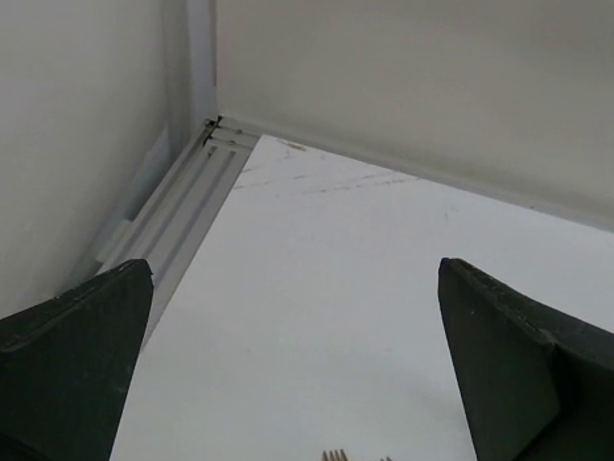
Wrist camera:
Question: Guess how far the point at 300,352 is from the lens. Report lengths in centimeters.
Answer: 55.4 cm

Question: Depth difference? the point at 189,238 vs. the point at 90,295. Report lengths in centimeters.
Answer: 53.1 cm

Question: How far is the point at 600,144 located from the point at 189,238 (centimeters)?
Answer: 55.9 cm

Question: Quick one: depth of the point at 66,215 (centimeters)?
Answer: 60.0 cm

